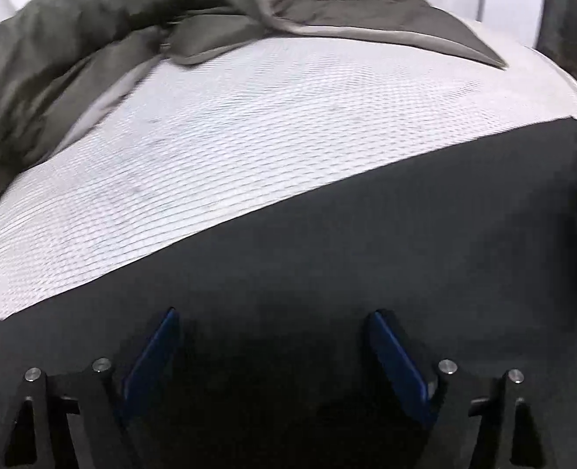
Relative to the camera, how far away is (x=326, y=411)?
0.096 meters

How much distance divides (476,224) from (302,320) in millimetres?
125

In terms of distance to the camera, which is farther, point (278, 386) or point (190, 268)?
point (190, 268)

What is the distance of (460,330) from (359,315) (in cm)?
5.4

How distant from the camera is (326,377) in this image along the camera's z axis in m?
0.106

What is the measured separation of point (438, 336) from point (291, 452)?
8.4 centimetres

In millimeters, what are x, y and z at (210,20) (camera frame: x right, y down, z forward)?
(-130, -372, 349)

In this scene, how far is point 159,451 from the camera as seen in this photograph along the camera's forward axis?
86 mm

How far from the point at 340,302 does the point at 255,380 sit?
0.054 metres

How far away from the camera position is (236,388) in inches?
4.17

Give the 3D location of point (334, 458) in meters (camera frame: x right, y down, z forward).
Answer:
(0.020, 0.091, 0.082)

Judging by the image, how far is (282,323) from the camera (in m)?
0.124

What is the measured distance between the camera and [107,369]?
67 millimetres

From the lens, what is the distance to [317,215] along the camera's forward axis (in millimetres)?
160

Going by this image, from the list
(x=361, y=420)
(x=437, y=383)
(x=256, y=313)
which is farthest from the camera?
(x=256, y=313)

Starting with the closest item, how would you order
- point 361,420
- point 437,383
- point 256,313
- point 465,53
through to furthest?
point 437,383 → point 361,420 → point 256,313 → point 465,53

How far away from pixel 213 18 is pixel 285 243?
45.0cm

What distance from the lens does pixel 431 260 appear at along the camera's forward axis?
0.134m

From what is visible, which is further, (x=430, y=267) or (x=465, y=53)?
(x=465, y=53)

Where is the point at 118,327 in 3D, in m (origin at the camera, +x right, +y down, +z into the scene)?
(-0.097, 0.053, 0.128)

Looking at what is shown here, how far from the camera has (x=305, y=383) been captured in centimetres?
10.5

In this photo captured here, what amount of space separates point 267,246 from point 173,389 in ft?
0.299

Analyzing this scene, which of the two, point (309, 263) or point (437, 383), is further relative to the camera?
point (309, 263)
